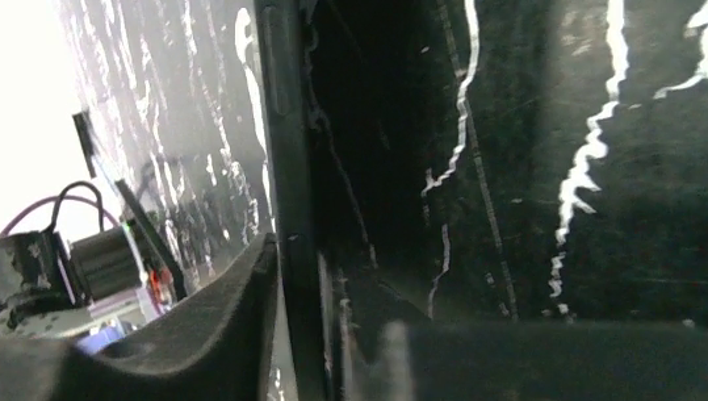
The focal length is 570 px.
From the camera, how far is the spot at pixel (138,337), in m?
Close to 0.079 m.
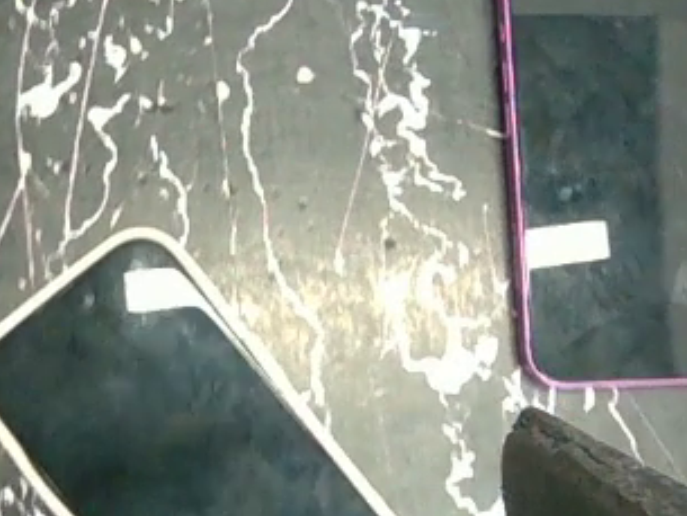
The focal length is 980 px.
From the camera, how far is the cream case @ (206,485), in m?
Close to 0.277 m.
